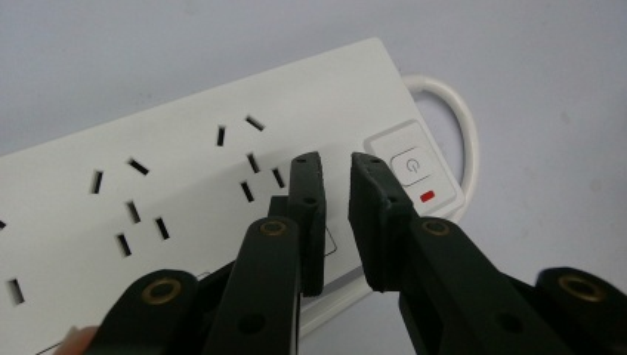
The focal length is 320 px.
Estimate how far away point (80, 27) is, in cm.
14.1
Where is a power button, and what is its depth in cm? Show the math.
Position in the image: (411, 167)
Opposite edges: (405, 152), (419, 180)
Size in the image = √((419 − 405)² + (180 − 152)²) = 31 px
True size ≈ 1.3 cm
Distance from the camera = focal length × true size / size in the image = 320 × 1.3 / 31 = 13.4 cm
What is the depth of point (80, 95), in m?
0.135
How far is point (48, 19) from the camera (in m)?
0.139
